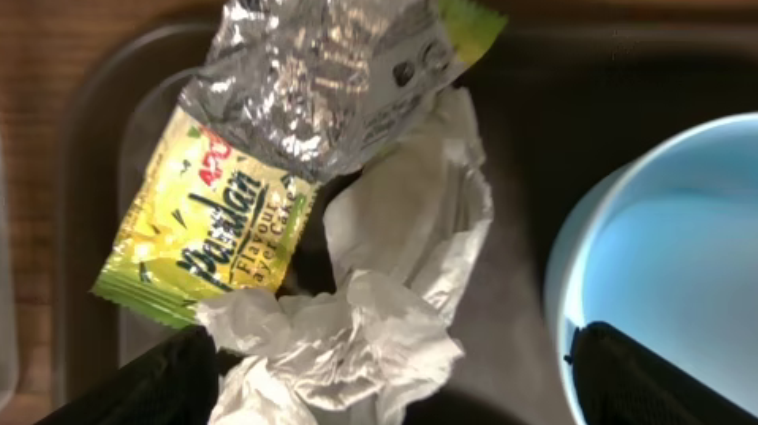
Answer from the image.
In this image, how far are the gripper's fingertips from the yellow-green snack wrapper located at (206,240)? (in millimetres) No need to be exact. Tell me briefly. My estimate: 102 millimeters.
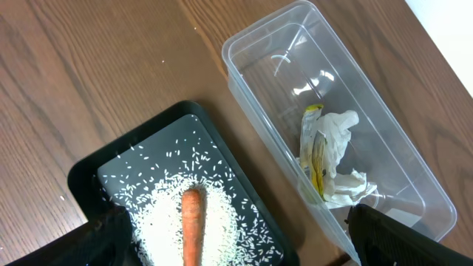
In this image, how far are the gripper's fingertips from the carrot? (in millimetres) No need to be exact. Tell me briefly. My estimate: 236 millimeters.
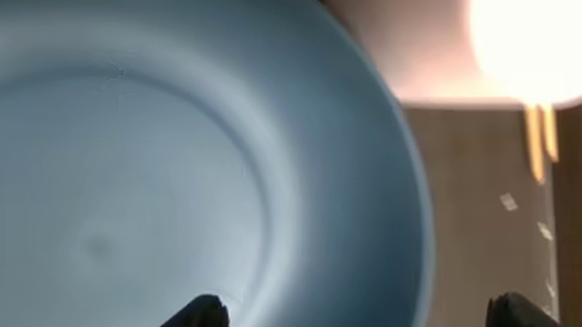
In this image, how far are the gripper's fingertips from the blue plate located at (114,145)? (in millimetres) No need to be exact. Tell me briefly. My estimate: 112 millimeters.
